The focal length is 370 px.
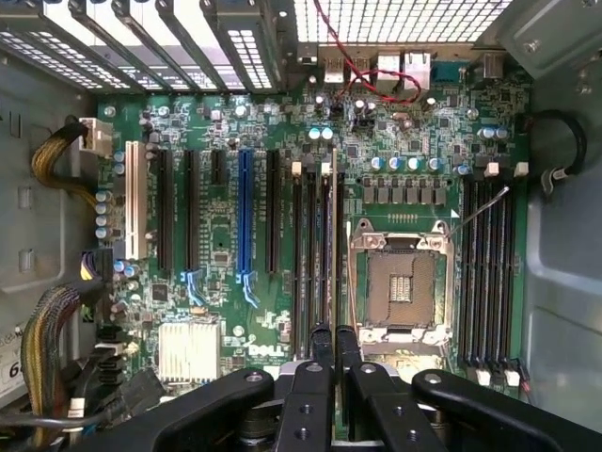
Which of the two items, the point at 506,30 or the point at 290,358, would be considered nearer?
the point at 506,30

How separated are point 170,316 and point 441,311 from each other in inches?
8.09

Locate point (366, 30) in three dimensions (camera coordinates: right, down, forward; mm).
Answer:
(39, -117, 215)

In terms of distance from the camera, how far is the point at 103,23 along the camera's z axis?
178 mm

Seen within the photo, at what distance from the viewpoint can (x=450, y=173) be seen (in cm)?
27.1

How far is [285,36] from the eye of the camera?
22.3 centimetres

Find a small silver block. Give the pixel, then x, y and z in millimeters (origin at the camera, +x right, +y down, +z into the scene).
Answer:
(188,350), at (-83, 90, 275)

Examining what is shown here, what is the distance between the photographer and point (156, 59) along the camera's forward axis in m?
0.220

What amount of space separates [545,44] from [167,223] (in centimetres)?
26.1

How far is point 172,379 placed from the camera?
280 mm

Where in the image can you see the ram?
(335, 234)

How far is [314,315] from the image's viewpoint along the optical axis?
0.277m

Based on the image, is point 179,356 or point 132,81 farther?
point 179,356

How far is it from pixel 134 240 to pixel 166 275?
0.118 ft

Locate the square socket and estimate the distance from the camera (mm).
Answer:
[401, 282], 274 mm

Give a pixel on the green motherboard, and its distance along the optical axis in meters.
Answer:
(227, 282), 0.282 meters

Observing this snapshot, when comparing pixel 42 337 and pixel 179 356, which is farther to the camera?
pixel 179 356

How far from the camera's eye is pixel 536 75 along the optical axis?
217 millimetres

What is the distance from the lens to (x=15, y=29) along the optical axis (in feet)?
0.594

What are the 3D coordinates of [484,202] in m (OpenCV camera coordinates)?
(0.133, -0.020, 0.266)

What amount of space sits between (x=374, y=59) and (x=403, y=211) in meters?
0.108
